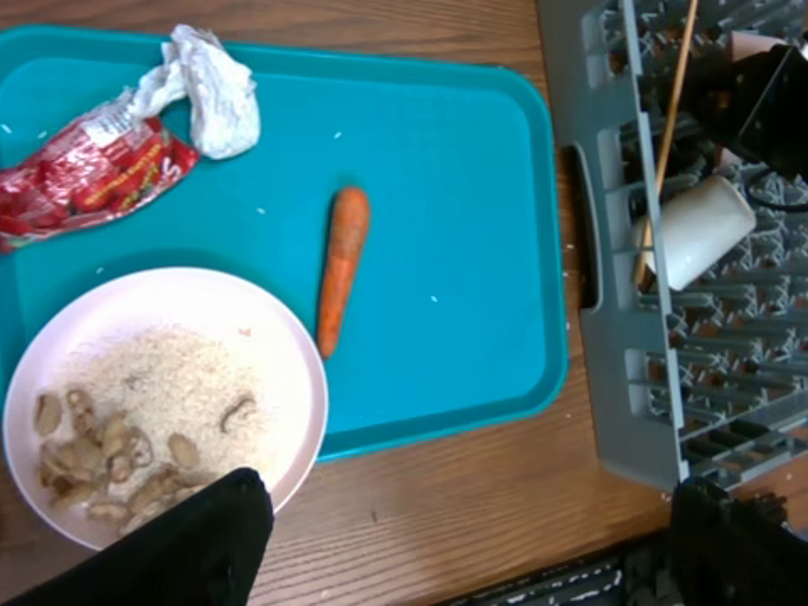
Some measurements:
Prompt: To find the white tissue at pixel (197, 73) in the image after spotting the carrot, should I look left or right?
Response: left

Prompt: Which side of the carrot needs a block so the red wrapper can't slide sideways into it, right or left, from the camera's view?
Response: left

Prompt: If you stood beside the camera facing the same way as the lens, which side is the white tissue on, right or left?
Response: left

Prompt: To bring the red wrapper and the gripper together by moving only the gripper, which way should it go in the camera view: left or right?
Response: left

